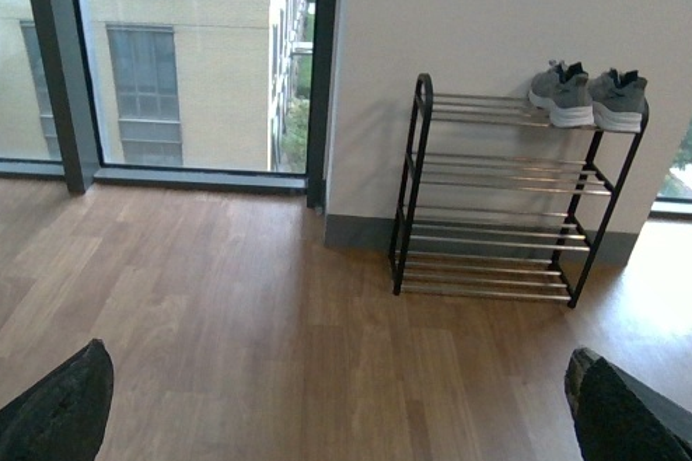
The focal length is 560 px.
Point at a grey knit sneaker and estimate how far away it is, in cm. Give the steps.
Pixel: (559, 91)
Opposite edges: (561, 62), (561, 126)
Apparent size = 126 - 62 = 64 px
Real size ≈ 13.3 cm
Depth = focal length · real size / apparent size = 560 · 13.3 / 64 = 116.4 cm
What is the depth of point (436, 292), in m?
1.307
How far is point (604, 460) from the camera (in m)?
0.088
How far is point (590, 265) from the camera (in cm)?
132.6
